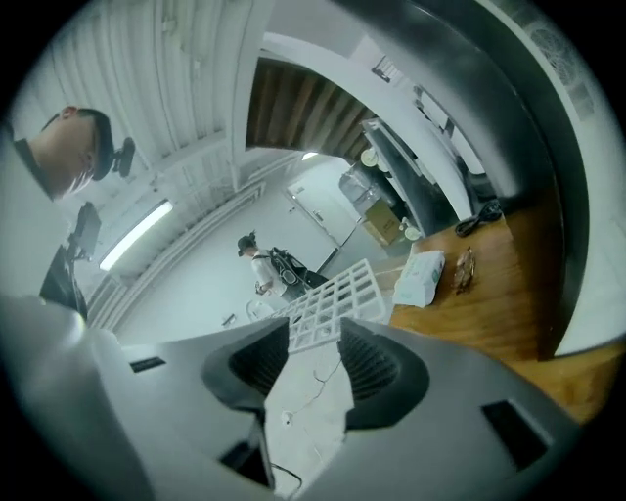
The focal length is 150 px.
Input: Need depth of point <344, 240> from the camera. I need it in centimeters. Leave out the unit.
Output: 363.5
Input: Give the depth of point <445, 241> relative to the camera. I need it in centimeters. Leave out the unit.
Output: 40.7
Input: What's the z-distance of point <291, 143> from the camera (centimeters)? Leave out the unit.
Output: 211.3
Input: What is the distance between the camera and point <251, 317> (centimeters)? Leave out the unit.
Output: 232.7
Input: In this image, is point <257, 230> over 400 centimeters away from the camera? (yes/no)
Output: no
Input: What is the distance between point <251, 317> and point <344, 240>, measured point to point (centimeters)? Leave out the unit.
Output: 266.6
